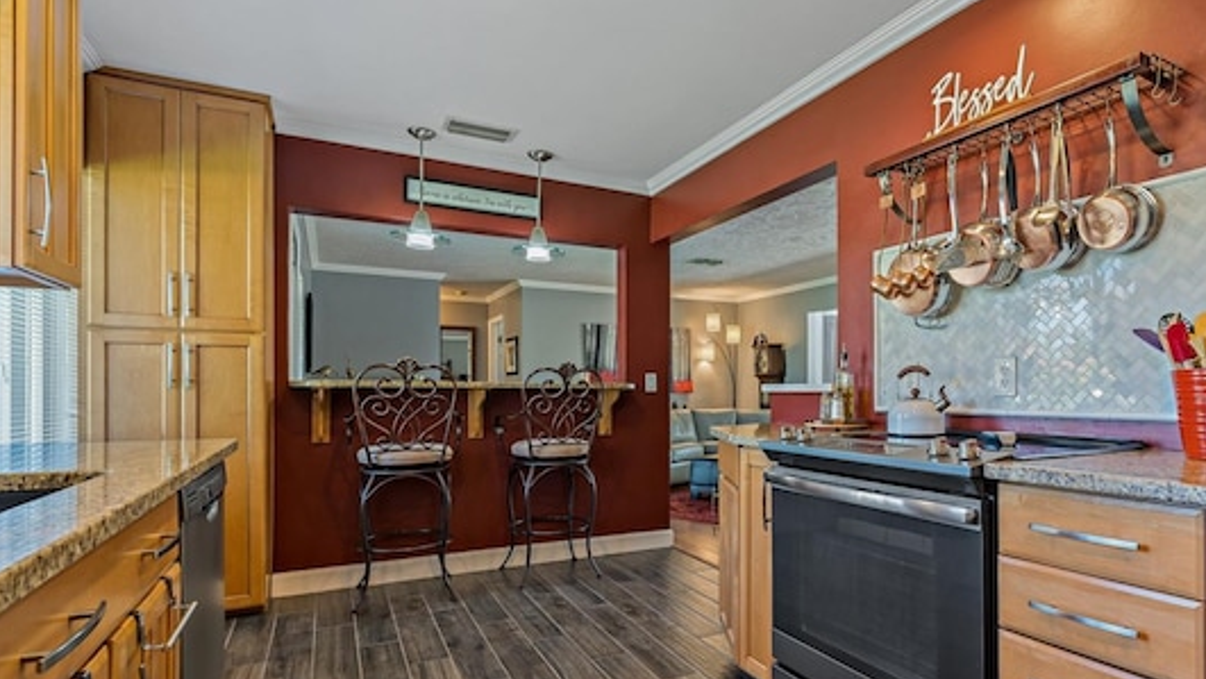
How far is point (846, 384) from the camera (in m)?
2.68
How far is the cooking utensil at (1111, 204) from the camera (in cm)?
185.5
